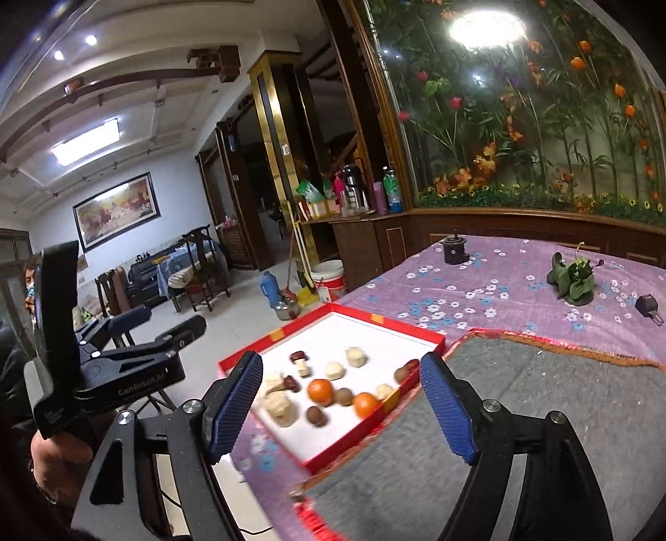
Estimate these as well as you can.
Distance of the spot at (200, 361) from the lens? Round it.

Close to 187 centimeters.

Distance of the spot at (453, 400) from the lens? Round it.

Close to 8 centimeters.

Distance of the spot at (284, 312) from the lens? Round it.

Close to 221 centimeters.

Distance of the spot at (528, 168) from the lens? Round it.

Close to 100 centimeters.

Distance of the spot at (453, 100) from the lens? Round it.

Close to 107 centimeters.

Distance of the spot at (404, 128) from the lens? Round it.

Close to 142 centimeters.

